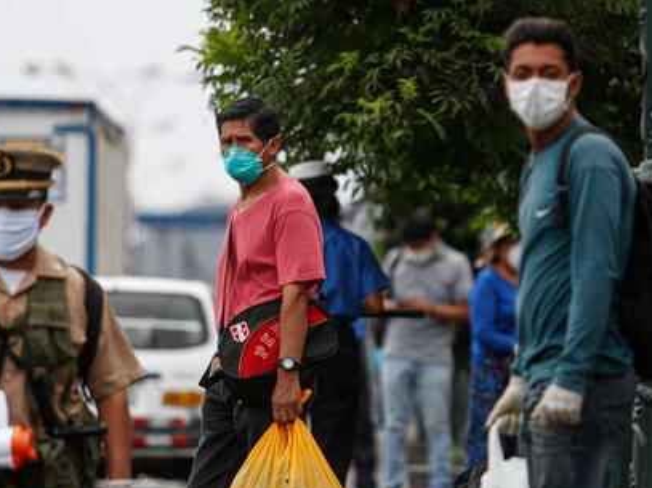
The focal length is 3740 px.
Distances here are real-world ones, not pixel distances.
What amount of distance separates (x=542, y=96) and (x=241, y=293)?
12.4 ft

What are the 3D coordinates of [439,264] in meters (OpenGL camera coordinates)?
(0.79, -0.14, -25.85)

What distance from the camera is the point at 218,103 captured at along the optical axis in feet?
59.6

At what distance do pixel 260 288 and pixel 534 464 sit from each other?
12.2 feet

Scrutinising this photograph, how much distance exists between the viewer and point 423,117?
1656 centimetres

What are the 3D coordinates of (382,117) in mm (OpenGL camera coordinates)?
(243, 548, -16203)

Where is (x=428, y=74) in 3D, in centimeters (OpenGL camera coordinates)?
(45, 75, -1655)

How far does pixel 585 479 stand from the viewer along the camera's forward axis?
9996mm

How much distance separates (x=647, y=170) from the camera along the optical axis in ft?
45.4

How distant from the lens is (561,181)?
10009 mm

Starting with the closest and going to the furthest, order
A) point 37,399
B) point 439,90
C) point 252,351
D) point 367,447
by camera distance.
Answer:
point 37,399 → point 252,351 → point 439,90 → point 367,447

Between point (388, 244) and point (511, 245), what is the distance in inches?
525

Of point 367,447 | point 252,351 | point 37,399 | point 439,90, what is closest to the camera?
point 37,399

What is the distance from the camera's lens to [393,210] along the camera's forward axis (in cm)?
2014

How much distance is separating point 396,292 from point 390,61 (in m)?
9.67

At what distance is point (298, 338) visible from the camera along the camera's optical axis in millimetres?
13360

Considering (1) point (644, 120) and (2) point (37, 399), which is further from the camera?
(1) point (644, 120)

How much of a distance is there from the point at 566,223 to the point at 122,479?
54.3 inches

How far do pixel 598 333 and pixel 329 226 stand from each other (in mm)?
8227

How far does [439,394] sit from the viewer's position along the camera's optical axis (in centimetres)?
2515

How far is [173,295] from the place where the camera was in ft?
91.5

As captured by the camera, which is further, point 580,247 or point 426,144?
point 426,144

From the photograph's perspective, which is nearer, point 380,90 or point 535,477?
point 535,477
